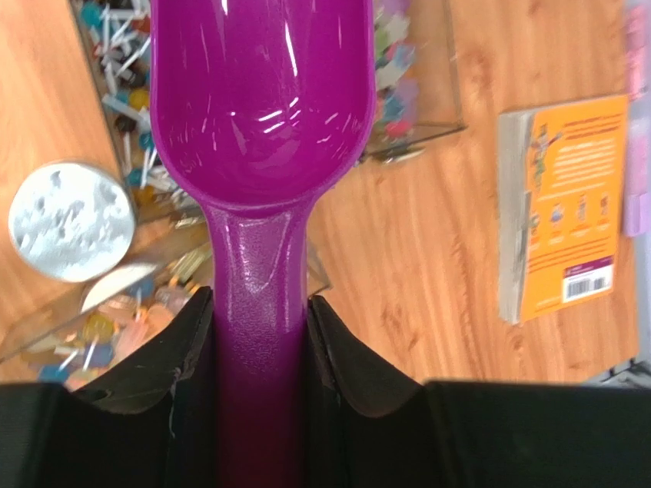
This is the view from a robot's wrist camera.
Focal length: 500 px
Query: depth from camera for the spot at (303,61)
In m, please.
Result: 0.119 m
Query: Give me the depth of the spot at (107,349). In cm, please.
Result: 36.2 cm
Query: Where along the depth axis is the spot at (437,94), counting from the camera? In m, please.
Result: 0.426 m
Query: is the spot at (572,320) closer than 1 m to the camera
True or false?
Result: true
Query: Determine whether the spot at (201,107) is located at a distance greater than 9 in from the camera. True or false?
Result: false
